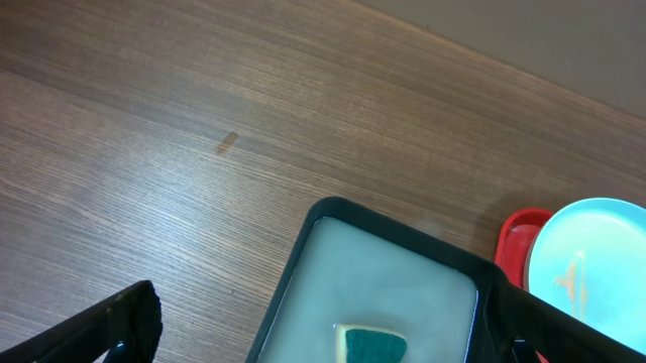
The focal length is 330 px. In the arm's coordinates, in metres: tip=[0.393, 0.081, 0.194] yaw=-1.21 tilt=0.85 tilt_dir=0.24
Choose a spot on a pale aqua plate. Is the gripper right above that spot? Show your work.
Pale aqua plate: at (586, 261)
Spot straight below the gripper: (290, 309)
Gap right in the image ≈ 0.300 m
Gap up in the image ≈ 0.046 m
Image right, in the arm's axes = (cos(yaw), sin(yaw)) = (cos(-1.21), sin(-1.21)) = (0.353, -0.936)
Image up, in the arm's axes = (-sin(yaw), cos(yaw)) = (0.936, 0.353)
Move = gap right × image right + gap up × image up = 0.300 × (0.353, -0.936) + 0.046 × (0.936, 0.353) = (0.149, -0.265) m
Target = tip + move = (0.393, 0.081) + (0.149, -0.265) = (0.542, -0.184) m
Distance to move = √(0.149² + (-0.265)²) = 0.304 m
Lined up (within 0.02 m)? 0.304 ≥ 0.02, so no
